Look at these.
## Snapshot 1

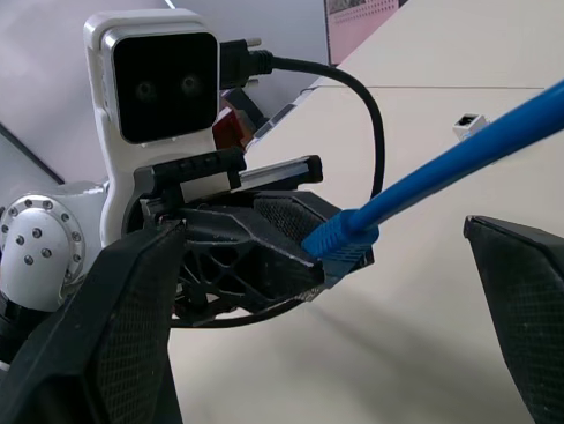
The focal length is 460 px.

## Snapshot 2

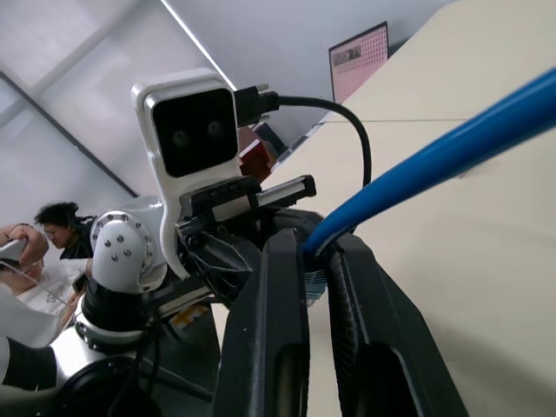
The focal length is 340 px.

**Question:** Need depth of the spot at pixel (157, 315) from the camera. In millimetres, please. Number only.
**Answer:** 273

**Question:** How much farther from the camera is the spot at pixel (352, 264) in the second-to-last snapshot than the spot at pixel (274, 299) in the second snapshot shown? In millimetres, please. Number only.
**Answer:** 33

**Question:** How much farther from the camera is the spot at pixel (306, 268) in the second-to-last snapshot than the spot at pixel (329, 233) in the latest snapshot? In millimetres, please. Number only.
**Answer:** 23

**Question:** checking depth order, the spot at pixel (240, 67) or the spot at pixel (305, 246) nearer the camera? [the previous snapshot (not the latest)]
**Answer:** spot at pixel (305, 246)

